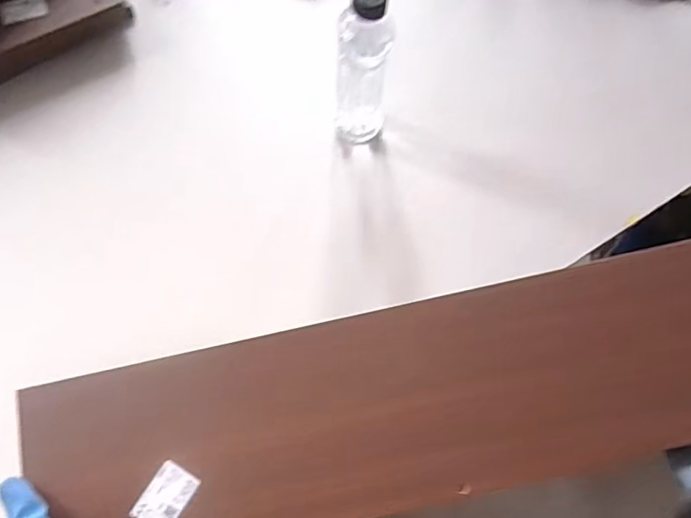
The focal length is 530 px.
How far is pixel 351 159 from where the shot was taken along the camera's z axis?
2.607ft

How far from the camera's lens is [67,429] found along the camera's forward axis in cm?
53.5

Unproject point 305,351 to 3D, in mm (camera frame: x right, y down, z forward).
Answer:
(-49, 117, 651)

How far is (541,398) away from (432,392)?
0.421 ft

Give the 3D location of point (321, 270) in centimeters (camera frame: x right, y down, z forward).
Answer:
(-3.2, 1.8, 70.9)

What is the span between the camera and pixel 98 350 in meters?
0.701

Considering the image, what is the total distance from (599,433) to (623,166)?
41.2 centimetres

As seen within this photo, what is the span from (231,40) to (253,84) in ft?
0.327

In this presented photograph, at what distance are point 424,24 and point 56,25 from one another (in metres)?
0.574

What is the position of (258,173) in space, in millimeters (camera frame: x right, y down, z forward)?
(-124, -119, 765)

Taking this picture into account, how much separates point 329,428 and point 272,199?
0.322 metres

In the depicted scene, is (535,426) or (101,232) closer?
(535,426)

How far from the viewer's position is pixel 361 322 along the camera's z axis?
0.651 m

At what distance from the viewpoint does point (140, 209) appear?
73.7 centimetres

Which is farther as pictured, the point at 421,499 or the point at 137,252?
the point at 137,252

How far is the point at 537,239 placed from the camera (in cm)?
70.7

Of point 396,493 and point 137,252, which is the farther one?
point 137,252

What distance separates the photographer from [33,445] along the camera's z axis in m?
0.520

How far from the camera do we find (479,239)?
2.357ft

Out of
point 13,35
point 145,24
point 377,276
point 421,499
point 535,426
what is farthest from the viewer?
point 145,24

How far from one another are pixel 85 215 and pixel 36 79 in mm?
256

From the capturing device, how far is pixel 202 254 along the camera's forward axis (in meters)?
0.716

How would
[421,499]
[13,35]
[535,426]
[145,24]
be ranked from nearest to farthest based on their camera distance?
[535,426] < [421,499] < [13,35] < [145,24]
